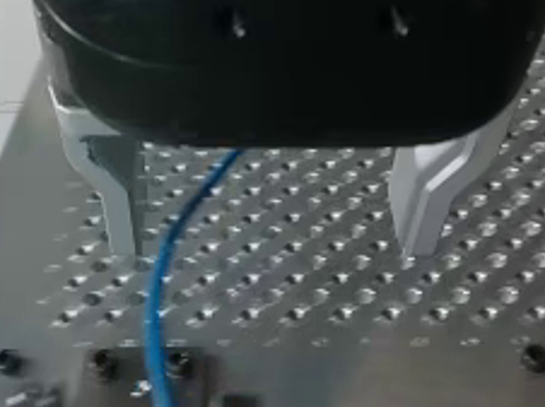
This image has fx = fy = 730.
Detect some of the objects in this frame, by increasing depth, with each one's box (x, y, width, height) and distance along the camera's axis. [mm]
- black metal bolt: [166, 352, 29, 29], 289 mm
- black metal bolt: [89, 349, 29, 34], 291 mm

